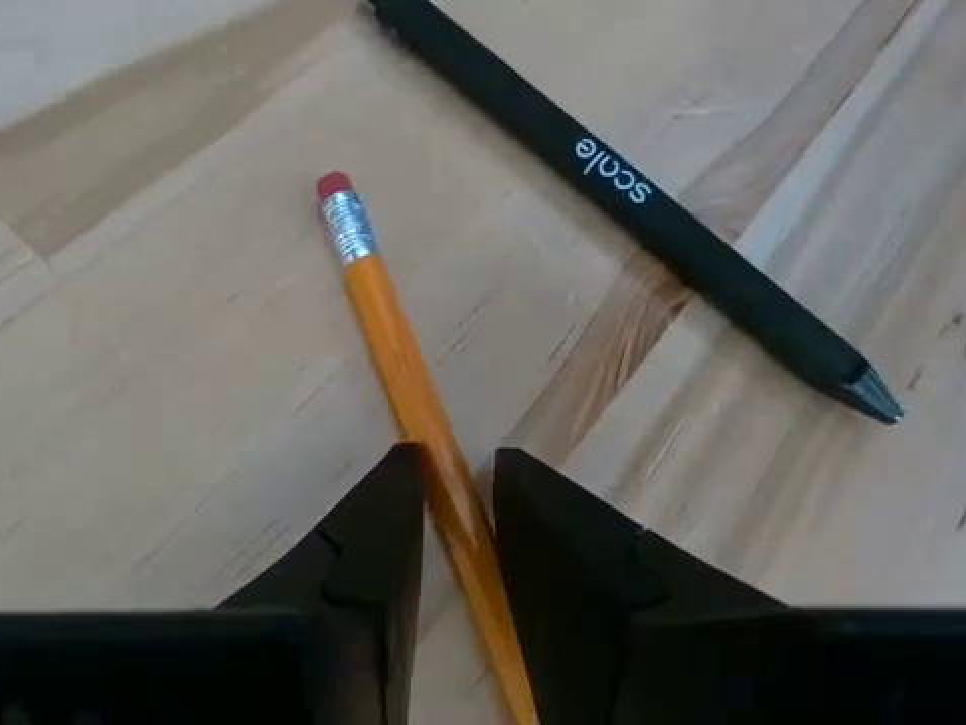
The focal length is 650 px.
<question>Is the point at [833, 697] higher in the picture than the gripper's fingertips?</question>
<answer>no</answer>
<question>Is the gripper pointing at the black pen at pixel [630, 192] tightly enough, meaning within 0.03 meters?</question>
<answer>no</answer>
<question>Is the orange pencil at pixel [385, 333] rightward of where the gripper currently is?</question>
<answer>no</answer>
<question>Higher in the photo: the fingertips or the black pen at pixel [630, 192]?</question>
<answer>the black pen at pixel [630, 192]</answer>
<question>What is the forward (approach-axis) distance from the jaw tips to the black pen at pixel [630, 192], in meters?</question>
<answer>0.013</answer>
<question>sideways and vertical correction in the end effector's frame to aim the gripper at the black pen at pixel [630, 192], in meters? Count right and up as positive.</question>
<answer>(0.027, 0.045)</answer>
